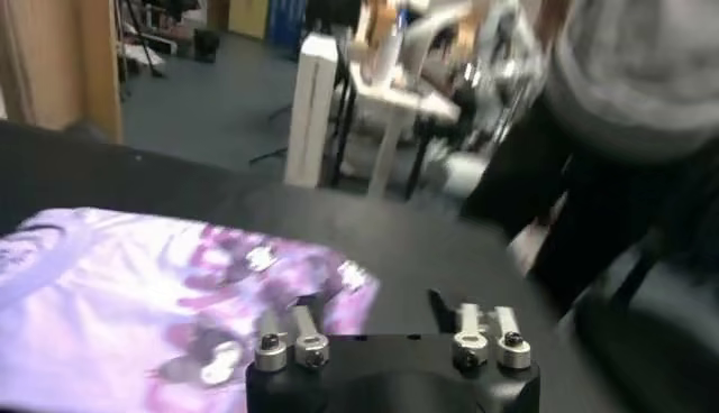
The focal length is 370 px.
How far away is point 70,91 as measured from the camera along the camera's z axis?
1.96 metres

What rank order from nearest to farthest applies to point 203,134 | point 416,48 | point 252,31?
point 416,48 < point 203,134 < point 252,31

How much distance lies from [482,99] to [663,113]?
1935 mm

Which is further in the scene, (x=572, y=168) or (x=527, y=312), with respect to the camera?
(x=572, y=168)

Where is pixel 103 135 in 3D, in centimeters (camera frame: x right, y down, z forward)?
(-145.8, -43.5, 206.8)

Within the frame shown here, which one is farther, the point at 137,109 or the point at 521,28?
the point at 137,109

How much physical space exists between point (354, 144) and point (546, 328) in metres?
2.92

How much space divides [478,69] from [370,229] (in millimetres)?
2239

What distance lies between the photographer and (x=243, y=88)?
4.00 metres

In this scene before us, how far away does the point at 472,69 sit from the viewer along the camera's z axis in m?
2.36

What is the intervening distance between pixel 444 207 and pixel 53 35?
7.633ft

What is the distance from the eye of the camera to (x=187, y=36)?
465.3 cm

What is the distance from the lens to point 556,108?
839mm

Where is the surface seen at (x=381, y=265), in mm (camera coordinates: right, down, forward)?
(22, 60, 419)

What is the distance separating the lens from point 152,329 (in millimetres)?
260

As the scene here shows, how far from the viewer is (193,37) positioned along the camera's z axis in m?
4.54

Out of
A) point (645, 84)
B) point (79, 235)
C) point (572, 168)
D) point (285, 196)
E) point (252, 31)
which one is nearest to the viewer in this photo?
point (79, 235)

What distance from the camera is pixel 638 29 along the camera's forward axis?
27.88 inches

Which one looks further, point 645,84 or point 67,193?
point 645,84

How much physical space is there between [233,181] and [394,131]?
3.218 feet

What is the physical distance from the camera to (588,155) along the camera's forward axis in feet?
2.75

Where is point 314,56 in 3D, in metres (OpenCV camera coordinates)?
(-0.143, -0.464, 1.098)

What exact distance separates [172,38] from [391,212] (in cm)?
505.4
